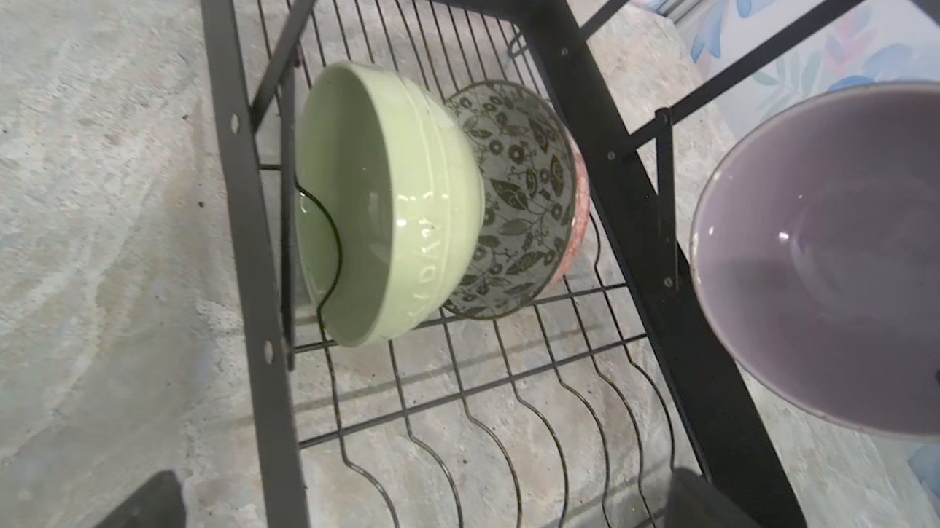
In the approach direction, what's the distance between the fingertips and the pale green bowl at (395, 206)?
8.7 cm from the fingertips.

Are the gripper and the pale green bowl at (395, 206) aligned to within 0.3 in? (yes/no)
no

